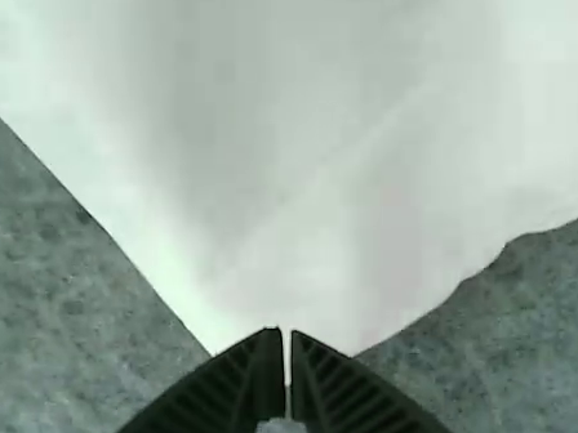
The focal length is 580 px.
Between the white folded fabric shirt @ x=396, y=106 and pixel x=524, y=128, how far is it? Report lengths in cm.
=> About 3.7 centimetres.
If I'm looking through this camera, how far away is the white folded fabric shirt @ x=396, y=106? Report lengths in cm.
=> About 16.1 centimetres.
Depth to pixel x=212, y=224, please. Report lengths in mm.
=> About 175 millimetres.
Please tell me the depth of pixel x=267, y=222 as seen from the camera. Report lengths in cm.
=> About 17.5 centimetres.
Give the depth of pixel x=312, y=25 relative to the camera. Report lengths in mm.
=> About 154 millimetres.
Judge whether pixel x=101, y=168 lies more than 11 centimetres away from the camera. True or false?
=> True.
